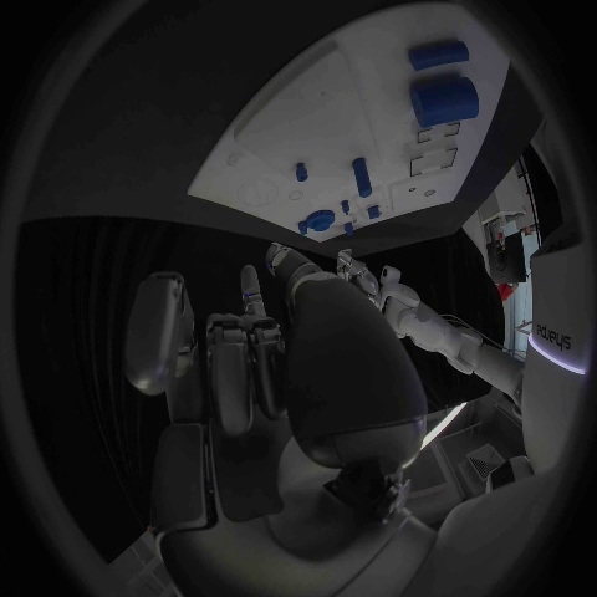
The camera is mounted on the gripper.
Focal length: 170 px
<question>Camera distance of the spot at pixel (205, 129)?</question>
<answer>Estimated at 12.0 centimeters.</answer>
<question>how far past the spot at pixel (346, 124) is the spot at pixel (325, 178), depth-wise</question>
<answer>Close to 7.7 centimeters.</answer>
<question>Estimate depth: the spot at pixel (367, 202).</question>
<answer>It's roughly 28.1 centimeters from the lens.</answer>
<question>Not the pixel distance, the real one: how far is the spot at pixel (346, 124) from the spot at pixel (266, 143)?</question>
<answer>It's about 7.8 centimeters.</answer>
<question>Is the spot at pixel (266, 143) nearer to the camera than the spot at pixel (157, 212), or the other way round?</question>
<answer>The spot at pixel (266, 143) is nearer the lens.</answer>
